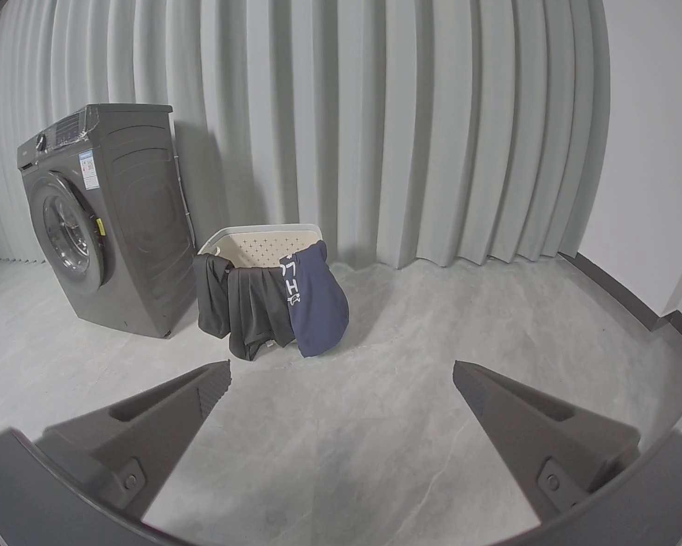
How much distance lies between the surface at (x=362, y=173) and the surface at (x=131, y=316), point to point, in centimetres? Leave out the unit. 108.6
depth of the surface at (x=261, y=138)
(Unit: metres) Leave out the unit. 0.906
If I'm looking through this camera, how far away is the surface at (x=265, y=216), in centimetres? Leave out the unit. 111.6
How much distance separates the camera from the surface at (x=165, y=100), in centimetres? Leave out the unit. 78.5
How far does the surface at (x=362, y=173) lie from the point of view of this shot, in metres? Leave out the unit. 0.965
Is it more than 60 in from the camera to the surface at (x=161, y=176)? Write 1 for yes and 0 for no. 0
